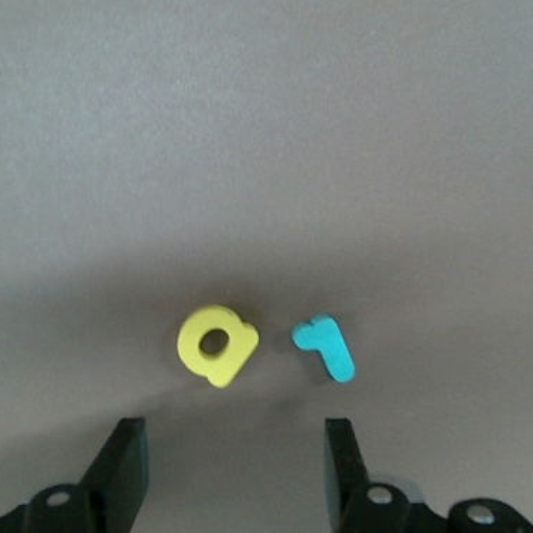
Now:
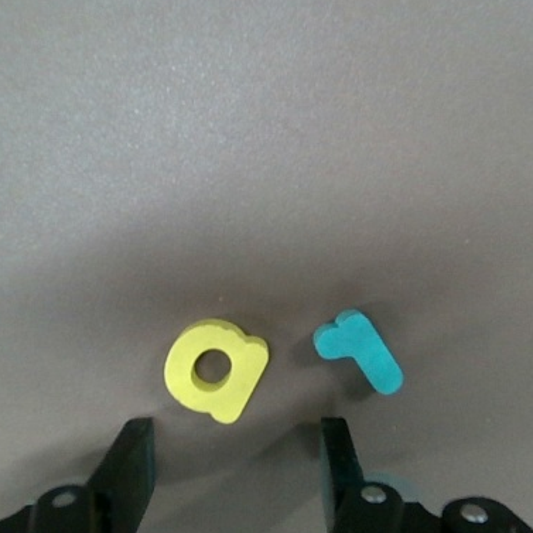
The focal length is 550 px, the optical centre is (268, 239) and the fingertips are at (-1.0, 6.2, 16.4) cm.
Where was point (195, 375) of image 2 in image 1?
[200, 347]
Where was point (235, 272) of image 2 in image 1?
[241, 272]
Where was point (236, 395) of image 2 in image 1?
[230, 366]
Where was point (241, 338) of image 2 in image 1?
[239, 323]
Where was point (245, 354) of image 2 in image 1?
[241, 335]
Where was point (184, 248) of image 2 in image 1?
[205, 248]
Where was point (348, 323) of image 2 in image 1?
[321, 324]
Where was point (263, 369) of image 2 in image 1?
[253, 350]
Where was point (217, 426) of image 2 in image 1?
[209, 389]
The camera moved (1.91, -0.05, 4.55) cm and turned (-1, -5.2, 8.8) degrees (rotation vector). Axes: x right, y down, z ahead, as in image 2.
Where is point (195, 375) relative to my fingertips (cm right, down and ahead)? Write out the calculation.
Same point in image 1: (200, 347)
Lens distortion: small
Corrected for the turn = (200, 347) rotated by (1, 5.2, -8.8) degrees = (267, 342)
Parallax in x = 267 − 195 = 72 px
Pixels from centre = 267 − 268 = -1 px
Depth = (focal length × move right − pixels from centre × move ahead) ÷ parallax = (550 × 1.91 − (-1) × 4.55) ÷ 72 = (1050.5 − (-4.55)) ÷ 72 = 1055.05 ÷ 72 = 14.7 cm
Right of the camera = (x − centre x) × depth ÷ focal length = (195 − 268) × 14.7 ÷ 550 = -2.0 cm
Down from the camera = (y − centre y) × depth ÷ focal length = (375 − 239) × 14.7 ÷ 550 = 3.6 cm
Offset = (right, down, depth) − fingertips = (-2.0, 3.6, 14.7) − (-1.0, 6.2, 16.4) = (-1.0, -2.6, -1.7) cm
Would the fingertips close on that exact spot? no
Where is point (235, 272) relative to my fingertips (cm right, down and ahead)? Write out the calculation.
Same point in image 1: (241, 272)
Lens distortion: small
Corrected for the turn = (241, 272) rotated by (1, 5.2, -8.8) degrees = (295, 262)
Parallax in x = 295 − 235 = 60 px
Pixels from centre = 295 − 268 = 27 px
Depth = (focal length × move right − pixels from centre × move ahead) ÷ parallax = (550 × 1.91 − 27 × 4.55) ÷ 60 = (1050.5 − 122.85) ÷ 60 = 927.65 ÷ 60 = 15.5 cm
Right of the camera = (x − centre x) × depth ÷ focal length = (235 − 268) × 15.5 ÷ 550 = -0.9 cm
Down from the camera = (y − centre y) × depth ÷ focal length = (272 − 239) × 15.5 ÷ 550 = 0.9 cm
Offset = (right, down, depth) − fingertips = (-0.9, 0.9, 15.5) − (-1.0, 6.2, 16.4) = (0.1, -5.3, -0.9) cm
Would the fingertips close on that exact spot? no
